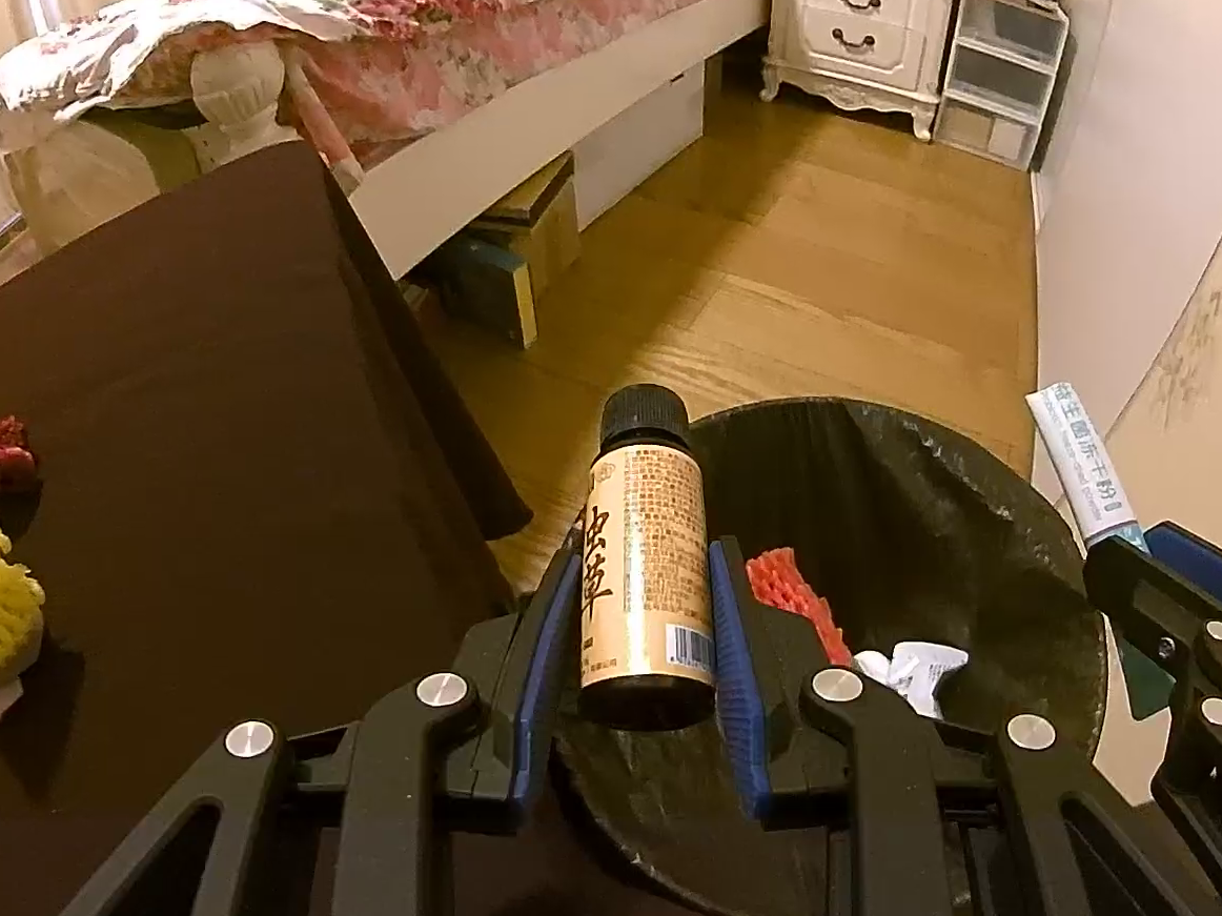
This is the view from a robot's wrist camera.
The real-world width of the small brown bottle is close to 0.9 inches.
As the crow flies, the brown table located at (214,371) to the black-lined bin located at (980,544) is 13.7 inches.
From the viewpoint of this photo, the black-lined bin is 11.4 inches away.
